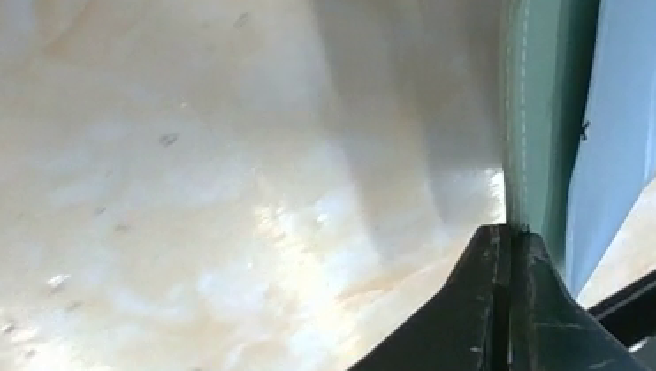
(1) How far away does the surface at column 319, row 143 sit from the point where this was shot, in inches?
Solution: 6.8
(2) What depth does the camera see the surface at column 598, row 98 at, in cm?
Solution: 15.3
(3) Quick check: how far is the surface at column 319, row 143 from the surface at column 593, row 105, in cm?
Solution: 6.0
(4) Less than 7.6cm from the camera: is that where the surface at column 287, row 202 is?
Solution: No.
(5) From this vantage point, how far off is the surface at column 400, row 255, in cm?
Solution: 20.3
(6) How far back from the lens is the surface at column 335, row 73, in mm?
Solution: 162
